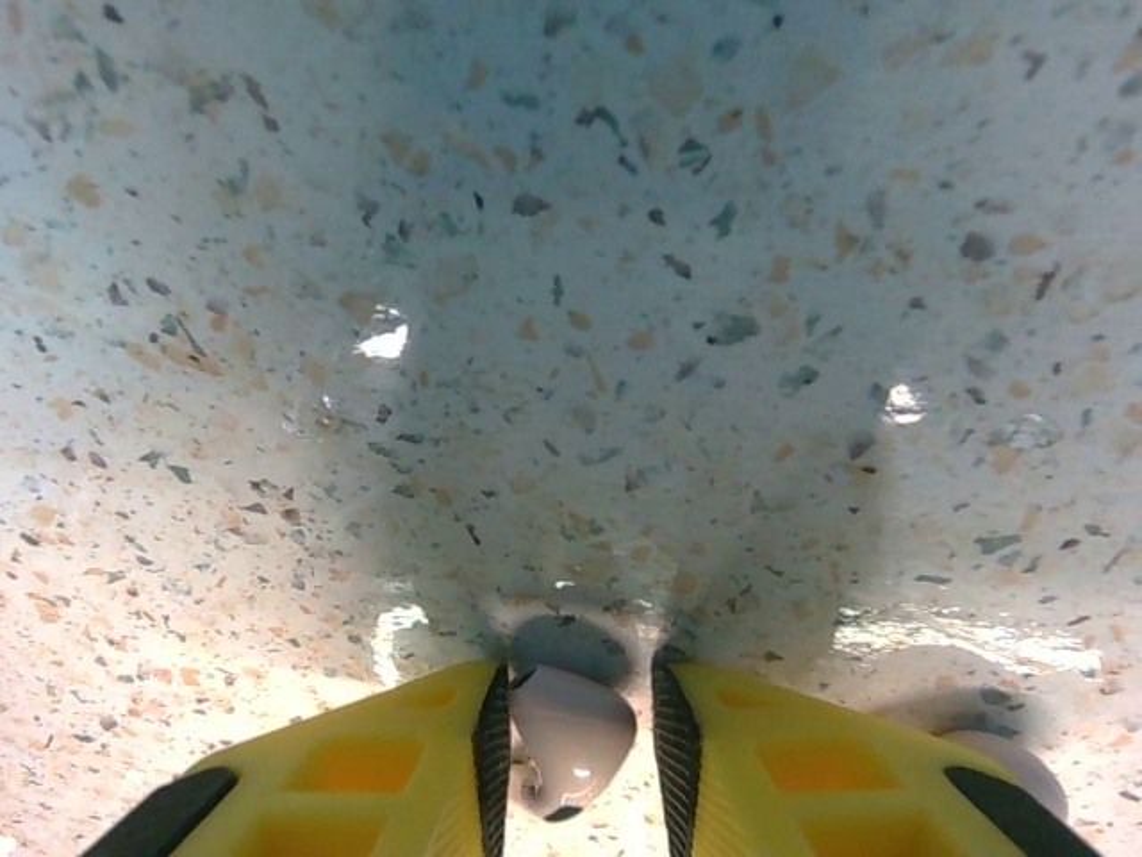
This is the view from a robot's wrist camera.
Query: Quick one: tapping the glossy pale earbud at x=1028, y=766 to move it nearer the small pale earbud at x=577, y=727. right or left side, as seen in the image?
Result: right
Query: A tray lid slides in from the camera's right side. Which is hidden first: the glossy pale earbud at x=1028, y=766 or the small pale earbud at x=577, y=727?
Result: the glossy pale earbud
